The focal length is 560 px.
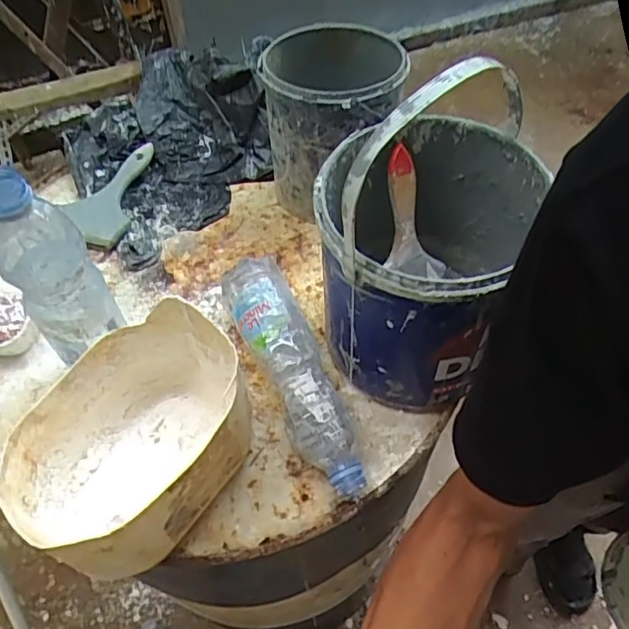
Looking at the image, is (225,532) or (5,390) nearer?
(225,532)

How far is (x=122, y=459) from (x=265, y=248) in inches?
10.91

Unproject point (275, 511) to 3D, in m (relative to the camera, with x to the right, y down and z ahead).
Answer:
(-0.034, 0.172, 0.491)

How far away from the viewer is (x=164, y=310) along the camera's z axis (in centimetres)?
45.3

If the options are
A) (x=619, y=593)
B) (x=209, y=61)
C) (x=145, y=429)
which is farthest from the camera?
(x=209, y=61)

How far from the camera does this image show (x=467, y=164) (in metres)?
0.500

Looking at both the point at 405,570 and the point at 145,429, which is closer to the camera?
the point at 405,570

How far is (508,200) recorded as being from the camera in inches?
19.28

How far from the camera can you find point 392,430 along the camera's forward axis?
53.6cm

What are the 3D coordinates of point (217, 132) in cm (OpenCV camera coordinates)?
(-13.3, -24.9, 77.1)

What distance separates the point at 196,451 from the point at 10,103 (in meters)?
1.139

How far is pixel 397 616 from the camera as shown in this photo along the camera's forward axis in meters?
0.408

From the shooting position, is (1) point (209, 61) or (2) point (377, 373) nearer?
(2) point (377, 373)

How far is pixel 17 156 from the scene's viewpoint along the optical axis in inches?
80.56

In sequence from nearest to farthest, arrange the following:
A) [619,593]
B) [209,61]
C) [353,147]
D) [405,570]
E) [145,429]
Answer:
[405,570]
[353,147]
[145,429]
[619,593]
[209,61]

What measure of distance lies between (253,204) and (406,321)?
355mm

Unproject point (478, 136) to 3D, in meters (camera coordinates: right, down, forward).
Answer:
(0.138, -0.149, 0.471)

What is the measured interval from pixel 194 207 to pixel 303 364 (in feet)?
0.990

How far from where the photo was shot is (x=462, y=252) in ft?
1.911

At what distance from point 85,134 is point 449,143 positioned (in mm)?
497

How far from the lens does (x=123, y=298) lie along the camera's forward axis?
61.1 cm

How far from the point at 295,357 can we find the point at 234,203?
28.6 cm

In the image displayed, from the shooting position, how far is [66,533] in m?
0.461
